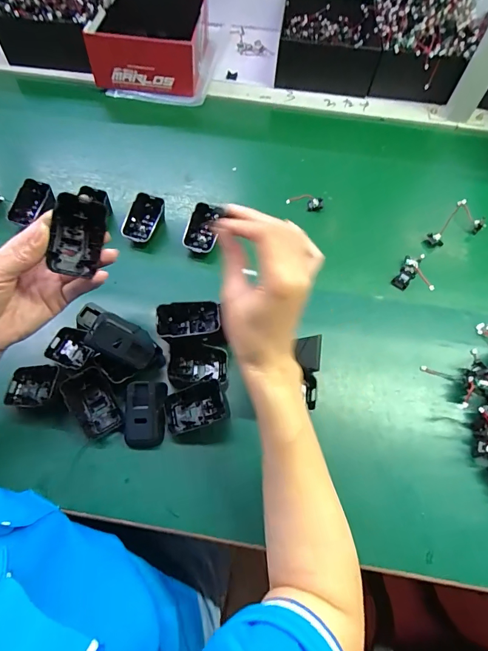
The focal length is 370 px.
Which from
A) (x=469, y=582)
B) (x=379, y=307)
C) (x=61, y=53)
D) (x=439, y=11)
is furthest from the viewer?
(x=61, y=53)

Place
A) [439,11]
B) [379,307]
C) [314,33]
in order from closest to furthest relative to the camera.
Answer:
[379,307]
[439,11]
[314,33]

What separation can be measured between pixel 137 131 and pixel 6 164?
30.4cm

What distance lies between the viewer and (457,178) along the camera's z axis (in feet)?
1.948

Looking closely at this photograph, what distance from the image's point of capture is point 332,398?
423 mm

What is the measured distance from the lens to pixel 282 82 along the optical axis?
69.5 cm

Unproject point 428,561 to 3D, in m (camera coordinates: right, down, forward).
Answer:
(0.172, 0.219, 0.358)

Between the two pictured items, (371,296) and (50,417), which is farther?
(371,296)

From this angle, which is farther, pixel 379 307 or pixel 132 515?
pixel 379 307

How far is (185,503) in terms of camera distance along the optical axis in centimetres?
37.4

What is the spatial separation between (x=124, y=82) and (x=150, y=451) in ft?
2.167

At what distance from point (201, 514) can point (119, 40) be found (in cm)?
72.7

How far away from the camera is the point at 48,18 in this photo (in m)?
0.647

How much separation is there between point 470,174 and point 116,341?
613mm

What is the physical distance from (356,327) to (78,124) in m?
0.616

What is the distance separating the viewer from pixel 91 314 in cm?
42.7

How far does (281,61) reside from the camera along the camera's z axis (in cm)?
66.0

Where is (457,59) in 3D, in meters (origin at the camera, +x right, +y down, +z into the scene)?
(0.368, -0.460, 0.620)

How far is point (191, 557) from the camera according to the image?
47.7 cm

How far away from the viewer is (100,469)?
385 millimetres

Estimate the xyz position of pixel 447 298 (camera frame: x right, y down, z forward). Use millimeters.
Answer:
(270, -36, 492)

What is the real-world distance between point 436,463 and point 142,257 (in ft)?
1.450
